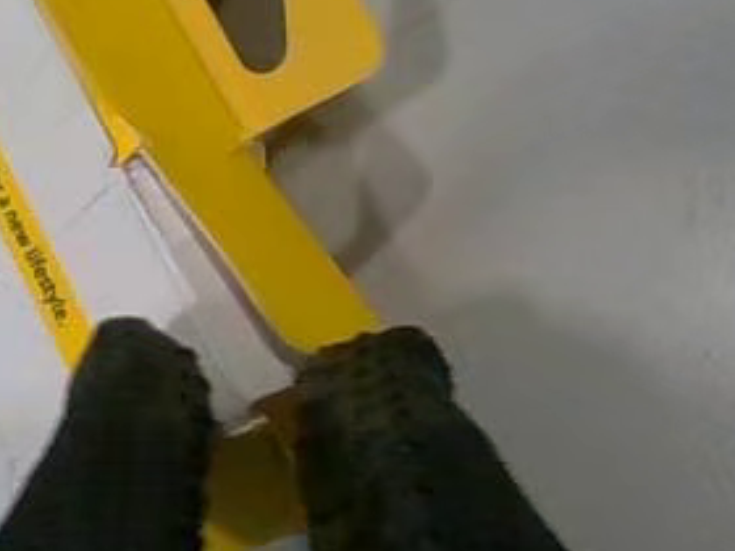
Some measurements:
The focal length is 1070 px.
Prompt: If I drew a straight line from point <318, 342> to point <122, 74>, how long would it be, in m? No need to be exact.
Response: 0.04 meters.

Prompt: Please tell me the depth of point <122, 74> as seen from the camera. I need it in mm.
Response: 120 millimeters.

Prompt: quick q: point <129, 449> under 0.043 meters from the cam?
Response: No.

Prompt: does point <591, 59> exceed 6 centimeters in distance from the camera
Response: Yes.

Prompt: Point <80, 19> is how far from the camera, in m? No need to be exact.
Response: 0.12 meters.

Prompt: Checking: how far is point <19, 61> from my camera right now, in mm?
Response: 118 millimeters.

